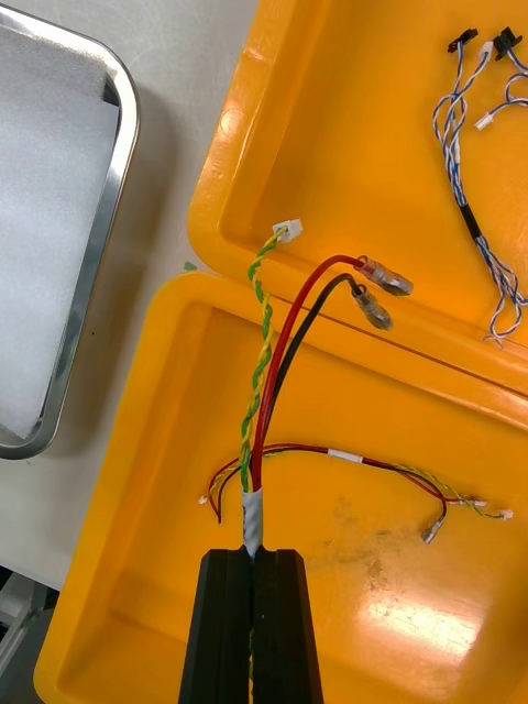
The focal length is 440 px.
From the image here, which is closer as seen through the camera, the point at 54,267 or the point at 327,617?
the point at 54,267

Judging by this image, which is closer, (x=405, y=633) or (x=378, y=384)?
(x=378, y=384)

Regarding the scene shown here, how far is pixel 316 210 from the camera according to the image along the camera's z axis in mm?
257

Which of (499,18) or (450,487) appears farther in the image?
(450,487)

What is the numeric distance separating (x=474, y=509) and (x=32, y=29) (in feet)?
1.226

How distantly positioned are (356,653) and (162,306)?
0.297m

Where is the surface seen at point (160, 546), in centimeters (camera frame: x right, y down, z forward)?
(-7.0, 14.4, 32.0)

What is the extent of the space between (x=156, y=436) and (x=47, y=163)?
187mm

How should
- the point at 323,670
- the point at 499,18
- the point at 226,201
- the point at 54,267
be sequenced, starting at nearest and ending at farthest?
the point at 226,201, the point at 499,18, the point at 54,267, the point at 323,670

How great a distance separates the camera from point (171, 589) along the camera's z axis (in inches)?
12.93

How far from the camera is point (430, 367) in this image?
206 mm

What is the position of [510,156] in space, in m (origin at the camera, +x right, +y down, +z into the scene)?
(0.141, -0.108, 0.237)

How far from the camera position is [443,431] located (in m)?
0.275

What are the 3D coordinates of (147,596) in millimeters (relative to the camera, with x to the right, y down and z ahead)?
(-82, 189, 333)

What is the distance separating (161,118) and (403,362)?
0.654ft

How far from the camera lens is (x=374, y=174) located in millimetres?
248

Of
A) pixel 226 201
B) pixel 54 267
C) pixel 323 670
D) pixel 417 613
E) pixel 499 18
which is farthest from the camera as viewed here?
pixel 323 670

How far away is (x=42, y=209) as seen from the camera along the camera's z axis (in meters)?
0.272

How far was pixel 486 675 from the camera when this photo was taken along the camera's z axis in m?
0.312

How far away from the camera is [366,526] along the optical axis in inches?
11.66

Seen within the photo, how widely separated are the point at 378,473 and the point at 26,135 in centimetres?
31.0

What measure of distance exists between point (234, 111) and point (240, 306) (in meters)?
0.086

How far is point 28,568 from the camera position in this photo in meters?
0.345
